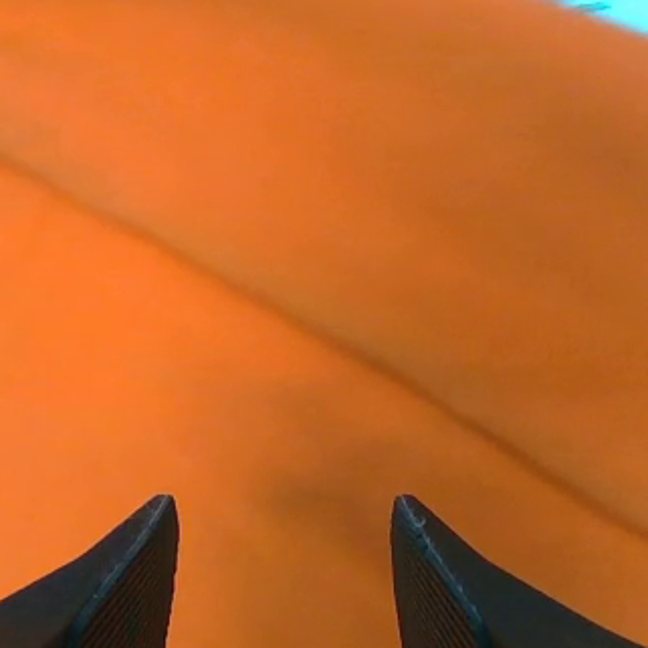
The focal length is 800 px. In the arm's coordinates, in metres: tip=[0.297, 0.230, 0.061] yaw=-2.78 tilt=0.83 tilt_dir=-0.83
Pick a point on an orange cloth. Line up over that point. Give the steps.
Orange cloth: pixel (263, 221)
Going straight down, the gripper lands at: (356, 471)
Offset right in the picture ≈ -0.021 m
Offset up in the picture ≈ 0.059 m
Picture right, in the arm's axes = (cos(yaw), sin(yaw)) = (cos(-2.78), sin(-2.78)) = (-0.935, -0.354)
Picture up, in the arm's axes = (-sin(yaw), cos(yaw)) = (0.354, -0.935)
Move = offset right · picture right + offset up · picture up = -0.021 · (-0.935, -0.354) + 0.059 · (0.354, -0.935) = (0.041, -0.048) m
New position = tip + move = (0.297, 0.230) + (0.041, -0.048) = (0.338, 0.182) m
Distance to move = √(0.041² + (-0.048)²) = 0.063 m
Lined up to begin with (within 0.02 m)? 0.063 ≥ 0.02, so no
